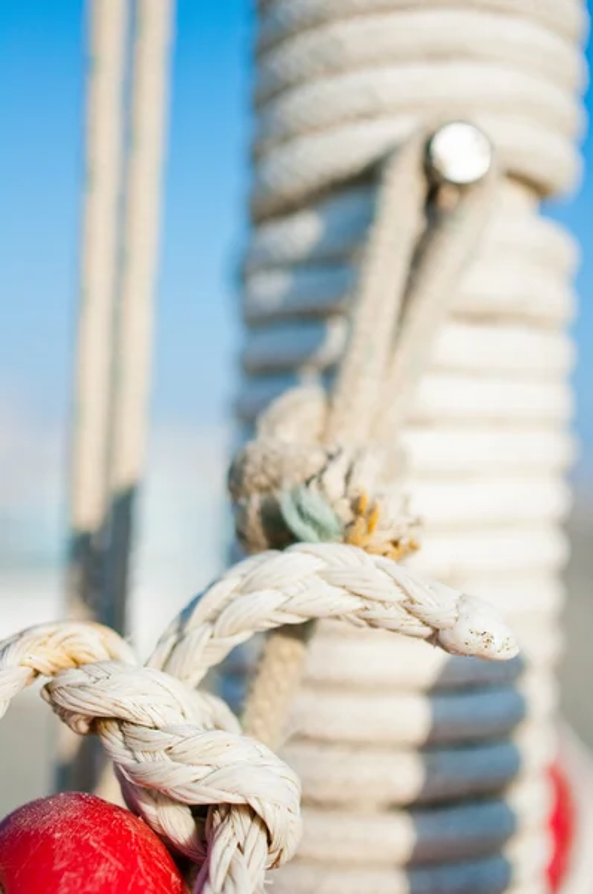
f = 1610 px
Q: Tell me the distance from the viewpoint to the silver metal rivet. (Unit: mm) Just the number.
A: 585
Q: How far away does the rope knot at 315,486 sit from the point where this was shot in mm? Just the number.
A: 532
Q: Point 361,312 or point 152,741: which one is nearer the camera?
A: point 152,741
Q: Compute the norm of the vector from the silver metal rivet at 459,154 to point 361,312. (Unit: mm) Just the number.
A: 67
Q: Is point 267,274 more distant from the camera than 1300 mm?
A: No.
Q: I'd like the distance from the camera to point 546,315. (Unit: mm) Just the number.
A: 648
